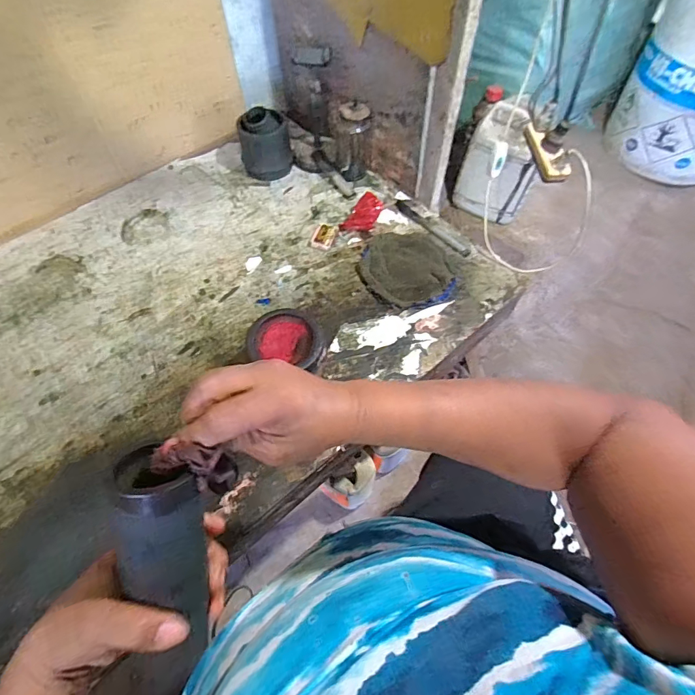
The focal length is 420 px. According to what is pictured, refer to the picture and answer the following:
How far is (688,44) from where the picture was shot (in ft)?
3.339

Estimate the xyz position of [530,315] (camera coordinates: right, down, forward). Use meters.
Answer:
(0.507, -0.088, 1.176)

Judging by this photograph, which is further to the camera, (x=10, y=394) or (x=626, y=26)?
(x=626, y=26)

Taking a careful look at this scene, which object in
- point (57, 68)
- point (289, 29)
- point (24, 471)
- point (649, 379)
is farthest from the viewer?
point (649, 379)

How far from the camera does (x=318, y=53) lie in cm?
80.5

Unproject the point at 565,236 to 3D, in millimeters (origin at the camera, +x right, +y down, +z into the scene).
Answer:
(608, -309, 1181)

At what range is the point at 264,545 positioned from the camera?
1017 mm

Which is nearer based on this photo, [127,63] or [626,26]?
[127,63]

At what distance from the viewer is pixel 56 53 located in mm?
708

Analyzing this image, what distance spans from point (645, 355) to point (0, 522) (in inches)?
56.98

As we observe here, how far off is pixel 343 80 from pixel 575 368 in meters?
0.931

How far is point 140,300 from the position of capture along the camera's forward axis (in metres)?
0.747

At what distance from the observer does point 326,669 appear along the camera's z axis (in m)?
0.317

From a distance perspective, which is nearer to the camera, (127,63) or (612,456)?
(612,456)

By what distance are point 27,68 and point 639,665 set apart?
1.038 meters

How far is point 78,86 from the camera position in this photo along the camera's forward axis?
75.2 cm

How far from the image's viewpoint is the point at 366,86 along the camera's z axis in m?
0.794

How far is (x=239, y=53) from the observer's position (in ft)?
3.010

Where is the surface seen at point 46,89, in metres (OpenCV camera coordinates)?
(-0.520, -0.445, 0.731)

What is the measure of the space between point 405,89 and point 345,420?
26.17 inches

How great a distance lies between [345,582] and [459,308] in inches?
19.45

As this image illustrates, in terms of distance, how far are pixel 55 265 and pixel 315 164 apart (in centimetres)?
54.4

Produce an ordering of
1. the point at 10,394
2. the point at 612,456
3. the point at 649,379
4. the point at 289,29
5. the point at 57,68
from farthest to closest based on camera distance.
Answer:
1. the point at 649,379
2. the point at 289,29
3. the point at 57,68
4. the point at 10,394
5. the point at 612,456
